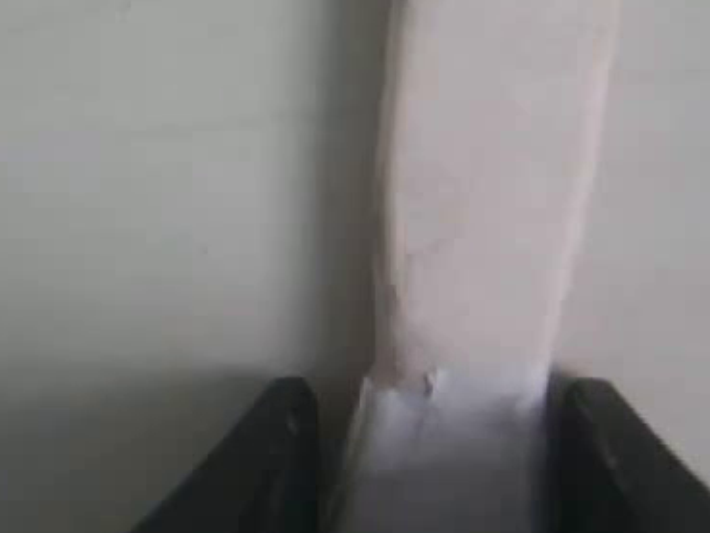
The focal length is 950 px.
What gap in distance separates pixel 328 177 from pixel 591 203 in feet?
0.105

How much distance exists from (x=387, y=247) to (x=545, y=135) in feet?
0.071

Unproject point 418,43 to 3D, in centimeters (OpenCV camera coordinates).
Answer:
(0.7, -2.4, 10.1)

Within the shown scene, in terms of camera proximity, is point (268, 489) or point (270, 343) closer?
point (268, 489)

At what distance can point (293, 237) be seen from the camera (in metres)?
0.116

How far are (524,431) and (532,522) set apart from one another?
1.1 centimetres

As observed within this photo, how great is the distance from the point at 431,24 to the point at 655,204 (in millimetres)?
36

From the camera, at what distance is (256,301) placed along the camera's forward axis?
0.119 meters

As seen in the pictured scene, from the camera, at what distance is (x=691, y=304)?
115 mm

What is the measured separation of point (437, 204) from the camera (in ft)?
0.343

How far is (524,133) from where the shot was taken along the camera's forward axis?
0.339 feet

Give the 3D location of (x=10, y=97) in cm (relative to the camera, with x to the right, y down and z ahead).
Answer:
(-4.1, -2.1, 11.8)

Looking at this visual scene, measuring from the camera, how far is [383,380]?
11.0 cm

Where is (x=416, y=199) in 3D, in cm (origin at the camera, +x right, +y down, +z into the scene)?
(0.7, -0.7, 10.4)

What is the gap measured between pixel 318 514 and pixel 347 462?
1.1cm

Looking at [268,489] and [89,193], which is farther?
[89,193]

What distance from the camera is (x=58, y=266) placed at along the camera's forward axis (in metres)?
0.123

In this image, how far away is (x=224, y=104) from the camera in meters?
0.114

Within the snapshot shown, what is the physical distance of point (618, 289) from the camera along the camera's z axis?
4.55 inches

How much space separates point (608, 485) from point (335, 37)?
5.8 centimetres
